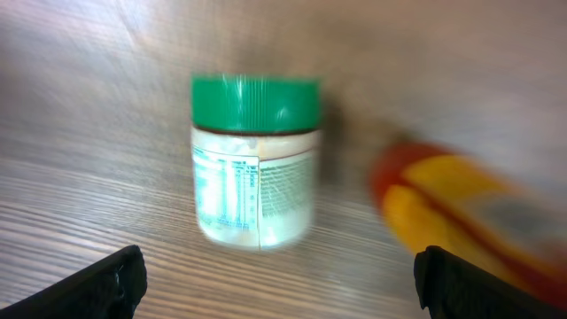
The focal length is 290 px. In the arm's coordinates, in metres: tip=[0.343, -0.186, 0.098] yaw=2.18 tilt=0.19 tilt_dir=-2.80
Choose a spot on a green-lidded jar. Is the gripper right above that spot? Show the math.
Green-lidded jar: pixel (257, 112)
Going straight down, the gripper lands at: (278, 207)
Error right in the image ≈ -0.009 m
Error up in the image ≈ 0.044 m
Image right, in the arm's axes = (cos(yaw), sin(yaw)) = (cos(2.18), sin(2.18)) = (-0.572, 0.820)
Image up, in the arm's axes = (-sin(yaw), cos(yaw)) = (-0.820, -0.572)
Move = error right * image right + error up * image up = -0.009 * (-0.572, 0.820) + 0.044 * (-0.820, -0.572) = (-0.031, -0.033) m
Goal = tip + move = (0.343, -0.186) + (-0.031, -0.033) = (0.312, -0.219) m
Length of the move = sqrt((-0.031)^2 + (-0.033)^2) = 0.045 m
Lined up (within 0.02 m)? 0.045 >= 0.02, so no
